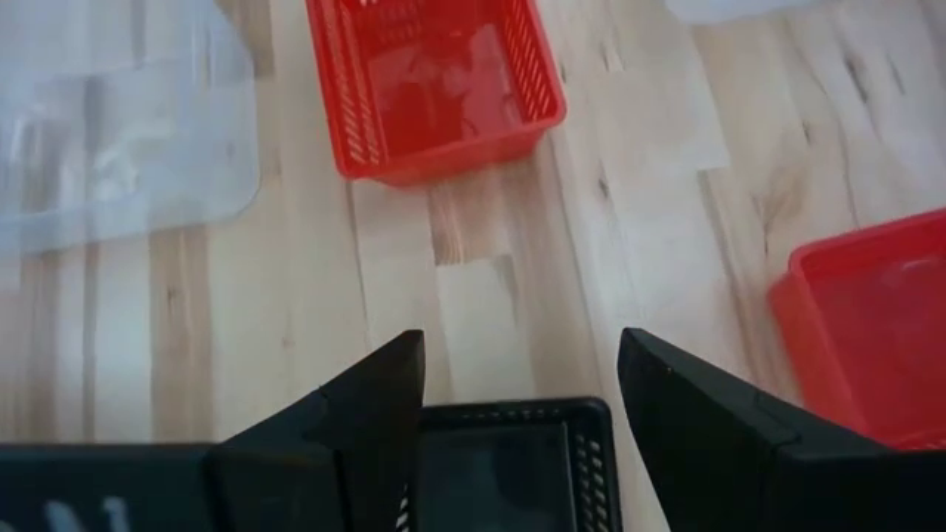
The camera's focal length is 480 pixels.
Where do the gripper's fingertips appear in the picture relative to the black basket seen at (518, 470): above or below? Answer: above
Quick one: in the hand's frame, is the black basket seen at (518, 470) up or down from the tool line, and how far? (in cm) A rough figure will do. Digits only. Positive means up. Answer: -13
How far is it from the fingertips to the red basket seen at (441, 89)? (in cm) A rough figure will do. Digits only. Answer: 23
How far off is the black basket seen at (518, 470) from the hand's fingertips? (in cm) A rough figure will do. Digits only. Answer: 17
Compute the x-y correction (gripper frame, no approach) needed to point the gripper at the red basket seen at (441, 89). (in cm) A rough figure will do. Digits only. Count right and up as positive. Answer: (-3, 6)
